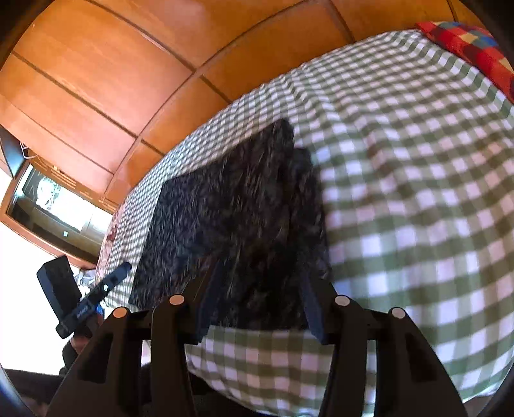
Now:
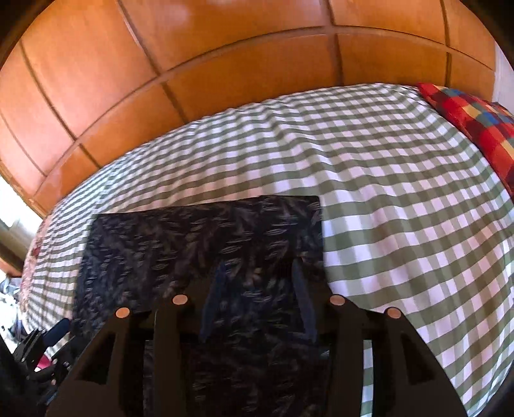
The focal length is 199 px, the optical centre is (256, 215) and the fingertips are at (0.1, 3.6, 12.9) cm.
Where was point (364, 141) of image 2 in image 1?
[365, 85]
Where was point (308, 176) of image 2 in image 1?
[314, 121]
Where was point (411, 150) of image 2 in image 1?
[409, 84]
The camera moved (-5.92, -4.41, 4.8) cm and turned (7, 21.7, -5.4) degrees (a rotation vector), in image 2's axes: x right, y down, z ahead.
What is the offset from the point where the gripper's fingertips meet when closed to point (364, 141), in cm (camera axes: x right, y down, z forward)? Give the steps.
In image 1: (365, 85)
Lens distortion: too large to triangulate
Estimated depth ≈ 20.4 cm
Right of the camera ≈ 13.2 cm
Down from the camera ≈ -9.0 cm
Offset = (right, down, depth) - fingertips = (13.2, -9.0, 20.4) - (0.1, 3.6, 12.9) = (13.1, -12.6, 7.5) cm
Between the fingers? no
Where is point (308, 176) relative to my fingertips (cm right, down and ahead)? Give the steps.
In image 1: (314, 121)
Lens distortion: too large to triangulate
Estimated depth ≈ 19.6 cm
Right of the camera ≈ 5.4 cm
Down from the camera ≈ -3.9 cm
Offset = (right, down, depth) - fingertips = (5.4, -3.9, 19.6) - (0.1, 3.6, 12.9) = (5.3, -7.5, 6.7) cm
Between the fingers? no
